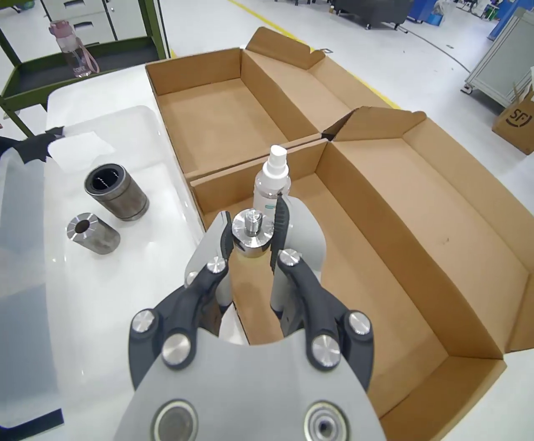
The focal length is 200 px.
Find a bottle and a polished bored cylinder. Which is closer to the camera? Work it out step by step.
Bottle: at (273, 181), depth: about 19.6 cm
Polished bored cylinder: at (114, 186), depth: about 23.7 cm
Comparison: 19.6 < 23.7
Closer to the camera: bottle
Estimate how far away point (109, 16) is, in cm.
130.9
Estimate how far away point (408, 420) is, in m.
0.17
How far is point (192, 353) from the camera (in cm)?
5.6
